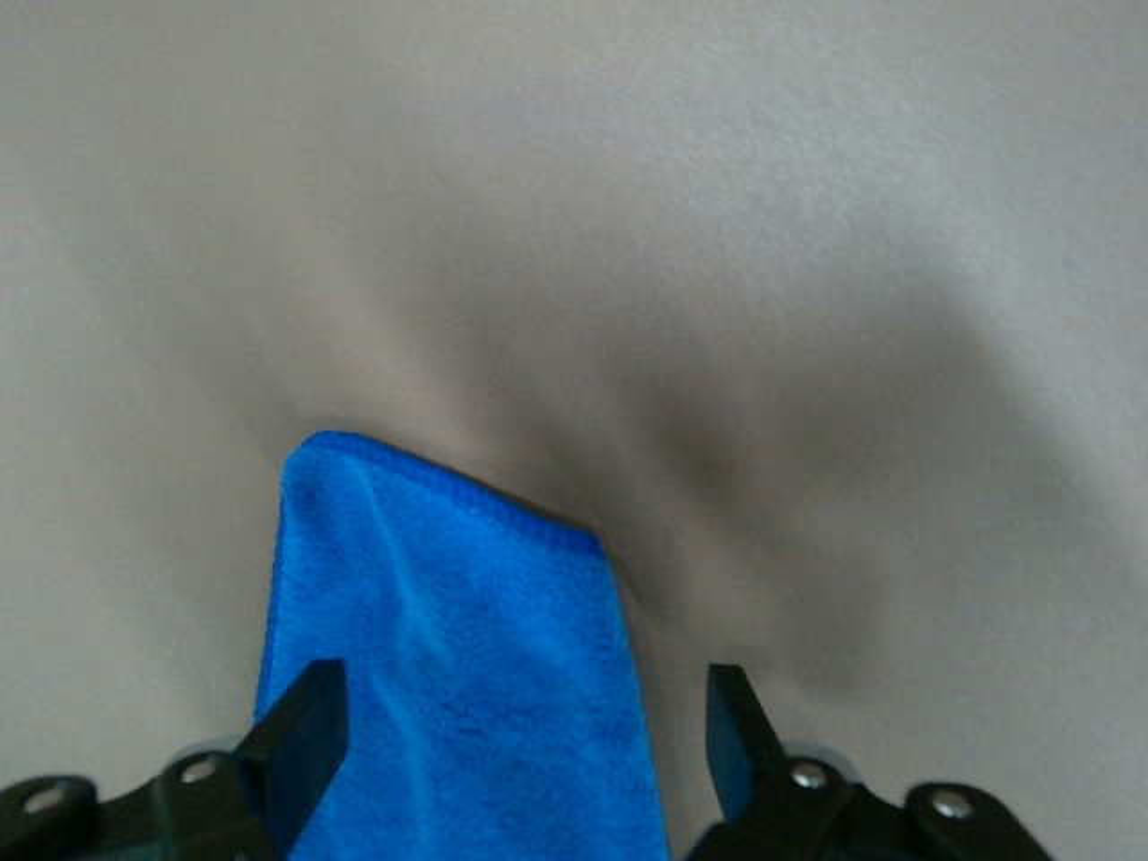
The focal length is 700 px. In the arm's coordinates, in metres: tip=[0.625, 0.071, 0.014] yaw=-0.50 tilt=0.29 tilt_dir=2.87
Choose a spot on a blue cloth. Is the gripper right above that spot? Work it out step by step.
Blue cloth: at (469, 608)
Spot straight below the gripper: (540, 674)
Gap right in the picture ≈ -0.018 m
Gap up in the picture ≈ 0.015 m
Picture right, in the arm's axes = (cos(yaw), sin(yaw)) = (cos(-0.50), sin(-0.50)) = (0.878, -0.479)
Picture up, in the arm's axes = (-sin(yaw), cos(yaw)) = (0.479, 0.878)
Move = gap right × picture right + gap up × picture up = -0.018 × (0.878, -0.479) + 0.015 × (0.479, 0.878) = (-0.009, 0.022) m
Target = tip + move = (0.625, 0.071) + (-0.009, 0.022) = (0.616, 0.093) m
Length of the move = √((-0.009)² + 0.022²) = 0.024 m
Lined up (within 0.02 m)? 0.024 ≥ 0.02, so no
